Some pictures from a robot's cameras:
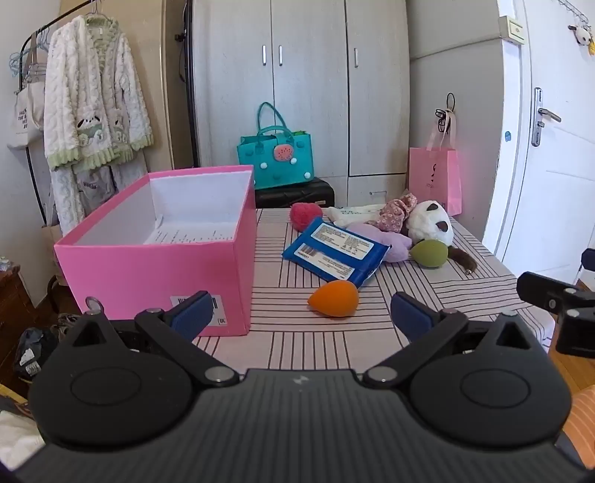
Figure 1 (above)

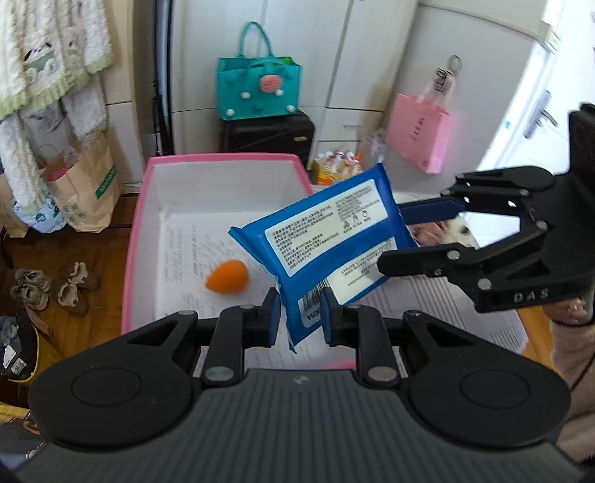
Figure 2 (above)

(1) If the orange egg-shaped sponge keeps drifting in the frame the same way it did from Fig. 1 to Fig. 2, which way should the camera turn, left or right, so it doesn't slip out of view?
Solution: left
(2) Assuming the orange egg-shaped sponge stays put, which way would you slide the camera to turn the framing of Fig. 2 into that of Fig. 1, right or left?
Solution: left
